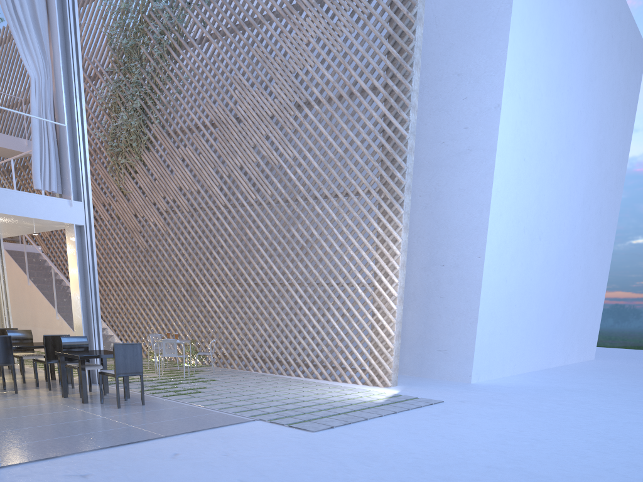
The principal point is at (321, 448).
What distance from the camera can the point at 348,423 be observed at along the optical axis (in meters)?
3.15

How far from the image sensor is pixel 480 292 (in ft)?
16.5

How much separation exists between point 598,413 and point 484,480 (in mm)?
2182

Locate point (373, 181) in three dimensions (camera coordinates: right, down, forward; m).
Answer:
(0.45, -2.31, 4.46)

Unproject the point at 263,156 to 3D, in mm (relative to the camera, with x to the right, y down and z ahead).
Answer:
(-565, -2842, 5025)

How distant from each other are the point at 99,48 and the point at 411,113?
4.20m

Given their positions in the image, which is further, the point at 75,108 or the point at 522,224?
the point at 522,224

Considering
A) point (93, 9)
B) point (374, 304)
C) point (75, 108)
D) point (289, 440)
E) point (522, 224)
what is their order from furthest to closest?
1. point (93, 9)
2. point (522, 224)
3. point (374, 304)
4. point (75, 108)
5. point (289, 440)

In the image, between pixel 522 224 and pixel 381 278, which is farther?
pixel 522 224

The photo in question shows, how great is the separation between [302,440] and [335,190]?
2938 mm

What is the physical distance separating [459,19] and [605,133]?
3.50 meters

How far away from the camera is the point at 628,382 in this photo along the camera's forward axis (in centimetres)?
580

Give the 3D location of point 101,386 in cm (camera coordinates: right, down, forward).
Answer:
(-147, -41, 345)

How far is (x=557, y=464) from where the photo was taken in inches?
97.1

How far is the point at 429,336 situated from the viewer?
5452 mm

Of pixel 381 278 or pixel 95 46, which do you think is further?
pixel 95 46

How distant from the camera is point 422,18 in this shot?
4.10 metres

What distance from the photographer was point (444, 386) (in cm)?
498

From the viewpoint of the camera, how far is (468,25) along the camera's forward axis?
15.3 feet

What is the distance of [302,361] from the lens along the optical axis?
520 centimetres

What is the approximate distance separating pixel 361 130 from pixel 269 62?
123cm

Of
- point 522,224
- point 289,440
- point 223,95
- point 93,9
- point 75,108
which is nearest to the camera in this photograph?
point 289,440

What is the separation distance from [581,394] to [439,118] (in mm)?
2977
